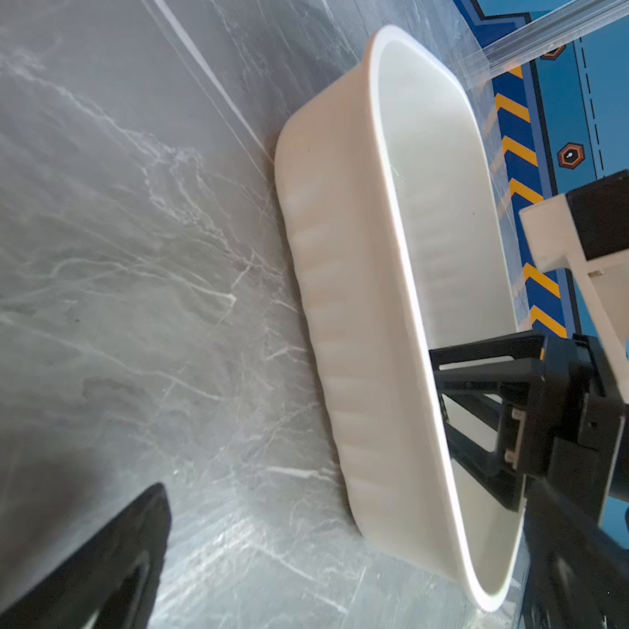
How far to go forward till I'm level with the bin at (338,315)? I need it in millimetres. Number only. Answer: 77
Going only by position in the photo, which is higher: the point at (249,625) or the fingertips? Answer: the fingertips
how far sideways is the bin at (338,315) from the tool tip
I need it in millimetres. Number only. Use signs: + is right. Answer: -4
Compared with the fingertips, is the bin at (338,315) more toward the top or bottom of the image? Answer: top
